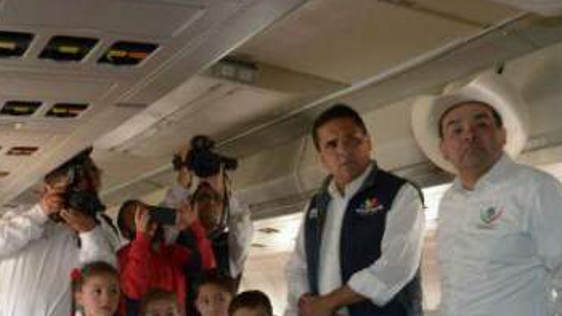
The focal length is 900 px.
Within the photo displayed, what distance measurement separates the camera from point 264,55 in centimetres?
589

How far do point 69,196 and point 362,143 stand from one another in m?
2.17

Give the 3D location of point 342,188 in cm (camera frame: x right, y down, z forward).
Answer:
(28, 14, 398)

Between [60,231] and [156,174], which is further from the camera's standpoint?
[156,174]

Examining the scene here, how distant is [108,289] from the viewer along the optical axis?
4762 millimetres

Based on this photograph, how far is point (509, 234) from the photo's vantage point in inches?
124

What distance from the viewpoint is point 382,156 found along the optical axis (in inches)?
238

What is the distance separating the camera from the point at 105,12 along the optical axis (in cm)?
332

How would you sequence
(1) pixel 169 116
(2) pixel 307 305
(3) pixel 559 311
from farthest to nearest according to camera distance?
(1) pixel 169 116
(2) pixel 307 305
(3) pixel 559 311

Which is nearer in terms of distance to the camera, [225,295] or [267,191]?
[225,295]

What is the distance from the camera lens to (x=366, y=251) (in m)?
3.76

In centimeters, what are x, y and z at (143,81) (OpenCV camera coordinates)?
(-65, -36, 434)

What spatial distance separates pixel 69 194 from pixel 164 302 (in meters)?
0.85

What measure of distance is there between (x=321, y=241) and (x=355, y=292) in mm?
488

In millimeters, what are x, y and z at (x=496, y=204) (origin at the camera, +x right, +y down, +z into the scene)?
(782, 168, 3213)

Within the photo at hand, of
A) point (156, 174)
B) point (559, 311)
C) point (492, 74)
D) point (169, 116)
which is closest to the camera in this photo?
point (559, 311)

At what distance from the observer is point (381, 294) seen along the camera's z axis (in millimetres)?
3513

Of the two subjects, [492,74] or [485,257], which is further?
[492,74]

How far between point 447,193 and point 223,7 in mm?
1136

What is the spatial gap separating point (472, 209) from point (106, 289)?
7.38ft

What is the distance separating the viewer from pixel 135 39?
144 inches

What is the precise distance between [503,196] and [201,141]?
2.96 m

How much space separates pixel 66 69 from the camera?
412 centimetres
